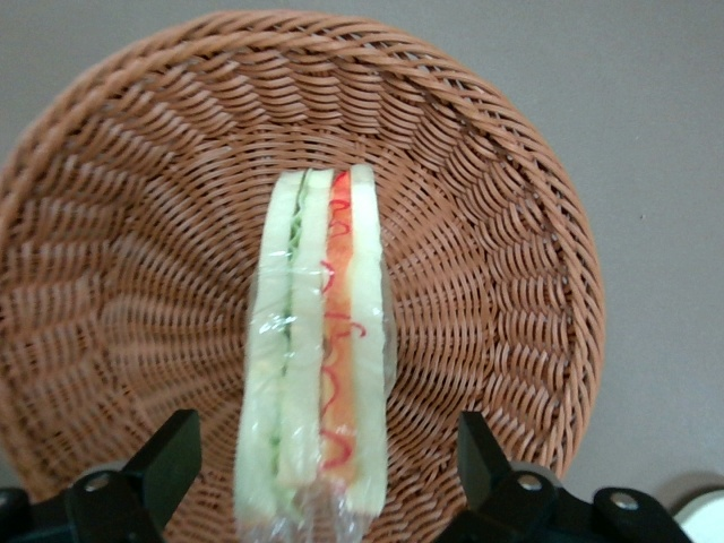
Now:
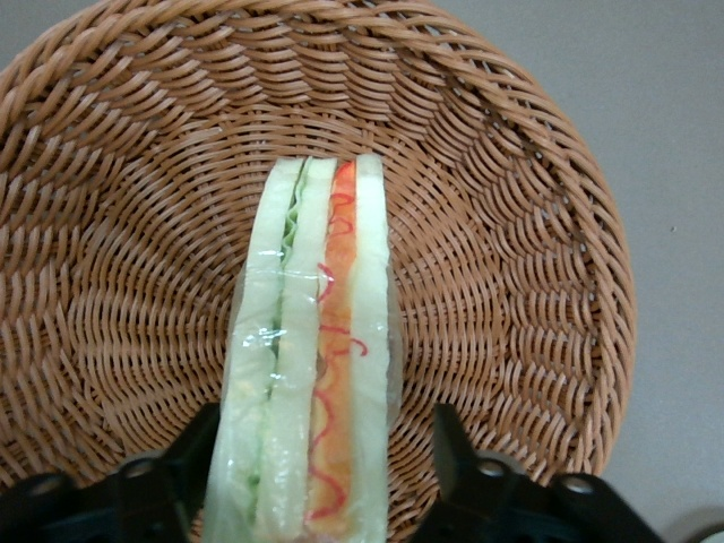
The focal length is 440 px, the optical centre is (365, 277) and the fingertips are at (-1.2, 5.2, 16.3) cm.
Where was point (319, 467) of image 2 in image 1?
[328, 427]
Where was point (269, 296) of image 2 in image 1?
[280, 290]
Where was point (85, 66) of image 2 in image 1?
[113, 101]
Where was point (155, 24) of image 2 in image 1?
[172, 63]
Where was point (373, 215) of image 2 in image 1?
[367, 217]
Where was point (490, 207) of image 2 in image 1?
[472, 205]
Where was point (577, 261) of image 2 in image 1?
[549, 250]
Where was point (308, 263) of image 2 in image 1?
[312, 260]
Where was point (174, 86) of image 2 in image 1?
[189, 113]
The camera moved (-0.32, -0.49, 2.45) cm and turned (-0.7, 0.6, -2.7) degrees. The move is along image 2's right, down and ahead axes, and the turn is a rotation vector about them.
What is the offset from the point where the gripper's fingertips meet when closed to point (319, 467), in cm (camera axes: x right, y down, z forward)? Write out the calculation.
In image 1: (328, 427)
Lens distortion: small
Corrected for the turn = (328, 427) rotated by (0.7, -0.6, 2.7) degrees = (317, 419)
Disparity in y = 419 - 467 = -48 px
Pixels from centre = 419 - 277 = 142 px
Depth = (focal length * move down - pixels from centre * move ahead) / disparity = (440 * (-0.49) - 142 * 2.45) / (-48) = (-215.6 - 347.9) / (-48) = -563.5 / (-48) = 11.7 cm
Right of the camera = (x - centre x) * depth / focal length = (319 - 365) * 11.7 / 440 = -1.2 cm
Down from the camera = (y - centre y) * depth / focal length = (467 - 277) * 11.7 / 440 = 5.1 cm
Offset = (right, down, depth) - fingertips = (-1.2, 5.1, 11.7) - (-1.2, 5.2, 16.3) = (0.0, -0.1, -4.6) cm
Would the fingertips close on that exact spot? maybe
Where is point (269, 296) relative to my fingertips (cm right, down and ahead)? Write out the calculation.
In image 1: (280, 290)
Lens distortion: small
Corrected for the turn = (280, 290) rotated by (0.7, -0.6, 2.7) degrees = (275, 281)
Disparity in y = 281 - 296 = -15 px
Pixels from centre = 281 - 277 = 4 px
Depth = (focal length * move down - pixels from centre * move ahead) / disparity = (440 * (-0.49) - 4 * 2.45) / (-15) = (-215.6 - 9.8) / (-15) = -225.4 / (-15) = 15.0 cm
Right of the camera = (x - centre x) * depth / focal length = (269 - 365) * 15.0 / 440 = -3.3 cm
Down from the camera = (y - centre y) * depth / focal length = (296 - 277) * 15.0 / 440 = 0.6 cm
Offset = (right, down, depth) - fingertips = (-3.3, 0.6, 15.0) - (-1.2, 5.2, 16.3) = (-2.1, -4.6, -1.3) cm
Would the fingertips close on that exact spot? no
